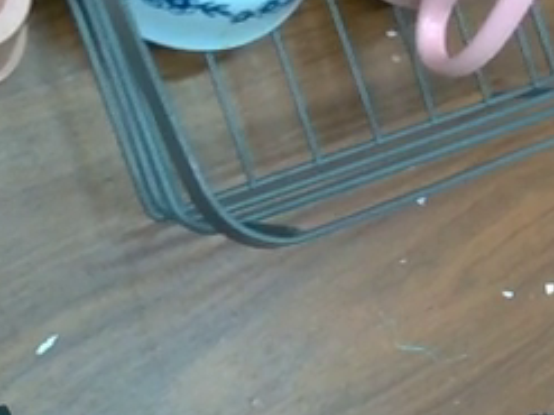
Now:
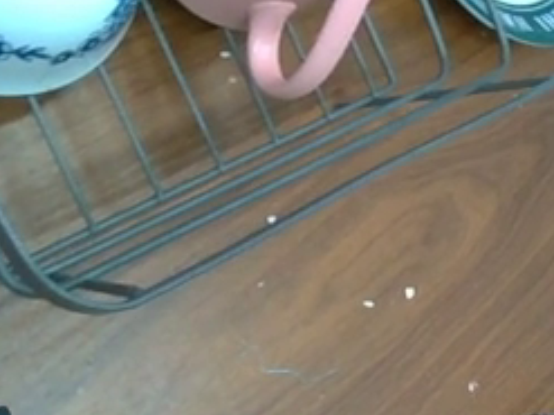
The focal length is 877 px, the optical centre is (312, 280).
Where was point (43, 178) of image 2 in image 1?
[209, 134]
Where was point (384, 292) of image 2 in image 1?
[524, 285]
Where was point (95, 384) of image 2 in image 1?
[237, 335]
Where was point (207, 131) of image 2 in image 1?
[368, 103]
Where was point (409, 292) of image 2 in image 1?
[549, 288]
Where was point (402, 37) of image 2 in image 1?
out of view
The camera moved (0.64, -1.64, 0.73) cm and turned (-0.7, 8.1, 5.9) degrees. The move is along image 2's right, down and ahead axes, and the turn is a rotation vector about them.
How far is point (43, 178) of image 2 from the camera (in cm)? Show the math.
In image 1: (209, 134)
Lens distortion: small
Corrected for the turn = (209, 134) rotated by (0.7, -8.1, -5.9) degrees = (64, 137)
Parallax in y = 137 − 178 = -41 px
Pixels from centre = 137 − 280 = -143 px
Depth = (focal length × move down − pixels from centre × move ahead) / parallax = (877 × (-1.64) − (-143) × 0.73) / (-41) = (-1438.28 − (-104.39)) / (-41) = -1333.89 / (-41) = 32.5 cm
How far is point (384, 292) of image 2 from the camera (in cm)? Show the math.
In image 1: (524, 285)
Lens distortion: small
Corrected for the turn = (524, 285) rotated by (0.7, -8.1, -5.9) degrees = (395, 259)
Parallax in y = 259 − 292 = -33 px
Pixels from centre = 259 − 280 = -21 px
Depth = (focal length × move down − pixels from centre × move ahead) / parallax = (877 × (-1.64) − (-21) × 0.73) / (-33) = (-1438.28 − (-15.33)) / (-33) = -1422.95 / (-33) = 43.1 cm
